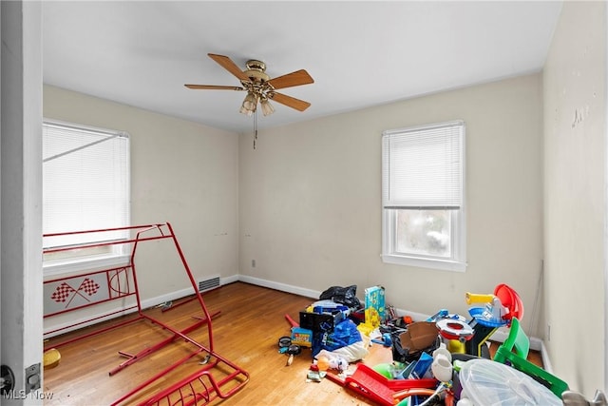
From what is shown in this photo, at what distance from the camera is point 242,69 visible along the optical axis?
242 cm

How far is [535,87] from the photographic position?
248 centimetres

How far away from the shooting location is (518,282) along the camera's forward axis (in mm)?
2582

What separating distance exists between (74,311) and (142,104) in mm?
2372

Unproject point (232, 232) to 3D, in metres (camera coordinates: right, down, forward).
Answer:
(-1.19, 0.49, 4.69)

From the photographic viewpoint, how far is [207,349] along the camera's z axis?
2518mm

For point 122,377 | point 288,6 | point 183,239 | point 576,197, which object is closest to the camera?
point 576,197

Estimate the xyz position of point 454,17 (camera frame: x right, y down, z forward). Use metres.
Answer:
(0.94, -1.16, 1.77)

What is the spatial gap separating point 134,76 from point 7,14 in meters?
2.42

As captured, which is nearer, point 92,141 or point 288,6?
point 288,6

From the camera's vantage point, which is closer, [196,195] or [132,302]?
[132,302]

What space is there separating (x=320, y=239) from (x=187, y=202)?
196 cm

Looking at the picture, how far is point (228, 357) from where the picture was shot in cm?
245

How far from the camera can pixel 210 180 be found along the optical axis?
432 cm

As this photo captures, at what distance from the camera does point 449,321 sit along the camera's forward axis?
190 cm

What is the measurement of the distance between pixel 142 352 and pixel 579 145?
337cm

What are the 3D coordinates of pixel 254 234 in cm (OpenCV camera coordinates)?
(-81, 51, 459)

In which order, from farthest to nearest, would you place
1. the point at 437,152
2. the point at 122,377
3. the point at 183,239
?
1. the point at 183,239
2. the point at 437,152
3. the point at 122,377

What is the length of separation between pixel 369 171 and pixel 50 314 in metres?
3.54

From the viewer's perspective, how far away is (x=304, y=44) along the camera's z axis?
2.05m

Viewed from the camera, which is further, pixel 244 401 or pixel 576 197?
pixel 244 401

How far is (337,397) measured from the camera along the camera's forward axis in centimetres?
197

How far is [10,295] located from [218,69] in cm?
233
